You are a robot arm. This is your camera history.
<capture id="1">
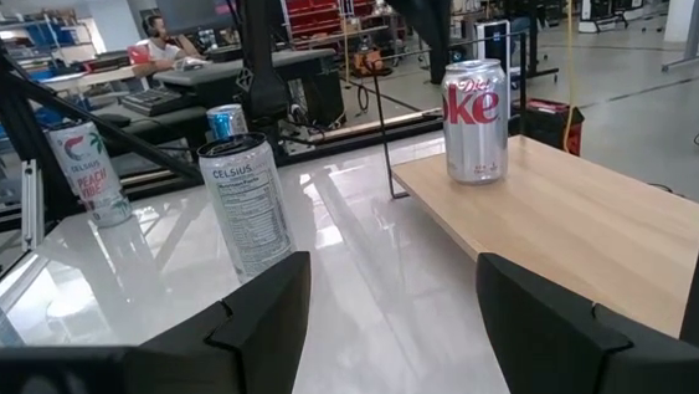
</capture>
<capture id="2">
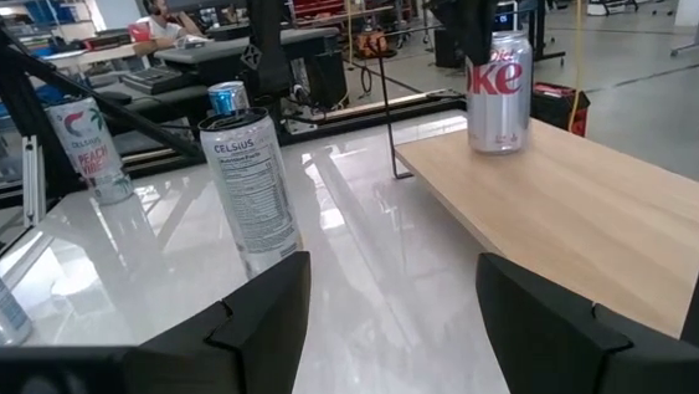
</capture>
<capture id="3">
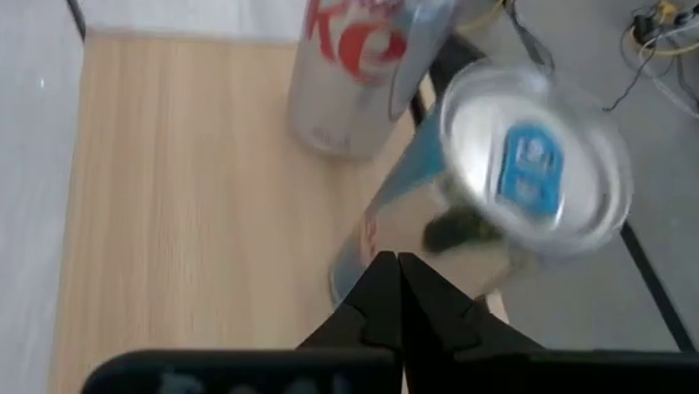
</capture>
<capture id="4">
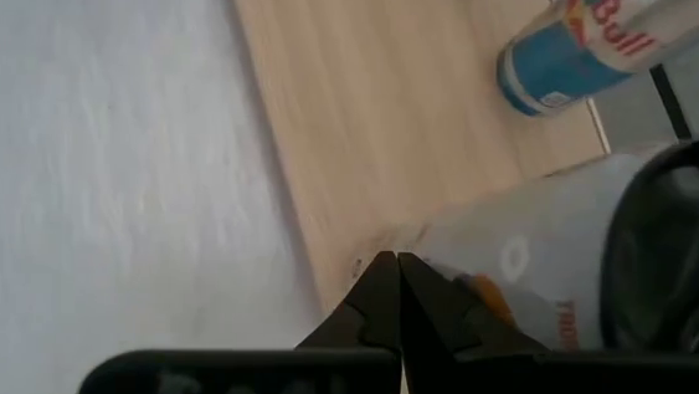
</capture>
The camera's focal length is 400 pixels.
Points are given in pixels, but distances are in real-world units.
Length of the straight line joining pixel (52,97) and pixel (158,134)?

~0.059m

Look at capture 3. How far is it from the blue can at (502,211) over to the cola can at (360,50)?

About 0.095m.

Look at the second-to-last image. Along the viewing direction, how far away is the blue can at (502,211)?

I'd estimate 0.109m.

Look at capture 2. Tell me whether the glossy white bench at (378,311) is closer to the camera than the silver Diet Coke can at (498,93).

yes

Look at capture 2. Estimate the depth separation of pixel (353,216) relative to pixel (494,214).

About 0.130m.

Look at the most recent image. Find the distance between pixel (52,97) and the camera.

0.229m.

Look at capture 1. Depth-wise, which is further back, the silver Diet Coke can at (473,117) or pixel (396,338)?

I think the silver Diet Coke can at (473,117).

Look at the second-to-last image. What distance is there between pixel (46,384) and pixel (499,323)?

Just about 0.226m.

